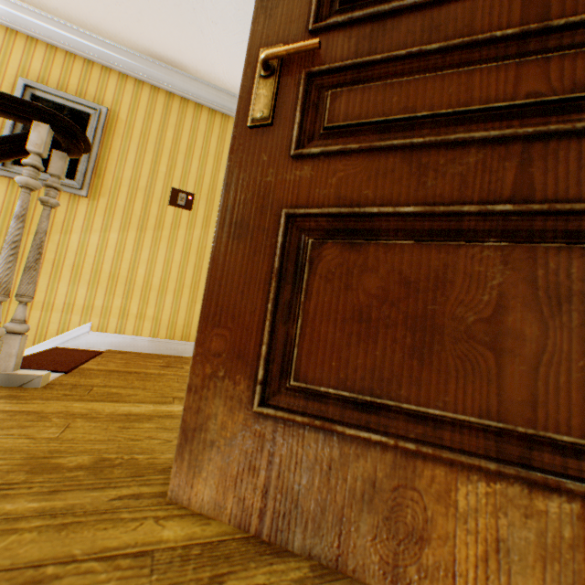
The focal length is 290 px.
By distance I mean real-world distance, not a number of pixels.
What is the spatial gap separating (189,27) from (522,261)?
3.71m

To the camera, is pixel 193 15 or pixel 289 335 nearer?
pixel 289 335

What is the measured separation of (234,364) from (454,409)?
18.3 inches

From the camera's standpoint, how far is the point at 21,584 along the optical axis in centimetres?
44

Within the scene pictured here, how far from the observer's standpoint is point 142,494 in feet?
2.29

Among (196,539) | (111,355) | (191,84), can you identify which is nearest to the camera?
(196,539)

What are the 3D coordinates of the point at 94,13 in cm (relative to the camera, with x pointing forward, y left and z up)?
(284, 192, 271)

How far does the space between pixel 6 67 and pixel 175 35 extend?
1.63 m

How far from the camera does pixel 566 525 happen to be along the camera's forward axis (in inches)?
18.0

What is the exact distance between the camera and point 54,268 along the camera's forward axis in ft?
9.38

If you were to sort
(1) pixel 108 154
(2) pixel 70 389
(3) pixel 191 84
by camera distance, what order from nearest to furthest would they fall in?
1. (2) pixel 70 389
2. (1) pixel 108 154
3. (3) pixel 191 84

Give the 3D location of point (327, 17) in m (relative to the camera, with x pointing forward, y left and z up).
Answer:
(0.79, -0.09, 0.74)

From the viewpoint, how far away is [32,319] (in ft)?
9.08

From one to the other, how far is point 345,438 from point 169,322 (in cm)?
301

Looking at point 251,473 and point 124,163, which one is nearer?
point 251,473

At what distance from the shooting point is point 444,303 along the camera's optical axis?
56 cm

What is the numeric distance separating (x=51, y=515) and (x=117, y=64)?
4.13 metres

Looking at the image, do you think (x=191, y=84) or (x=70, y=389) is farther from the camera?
(x=191, y=84)

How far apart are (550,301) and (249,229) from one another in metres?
0.63

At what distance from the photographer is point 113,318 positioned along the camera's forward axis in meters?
3.02

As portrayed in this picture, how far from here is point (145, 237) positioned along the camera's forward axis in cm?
319

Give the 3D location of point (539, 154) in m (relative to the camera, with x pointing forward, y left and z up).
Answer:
(0.56, -0.47, 0.26)

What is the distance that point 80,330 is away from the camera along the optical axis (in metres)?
2.90
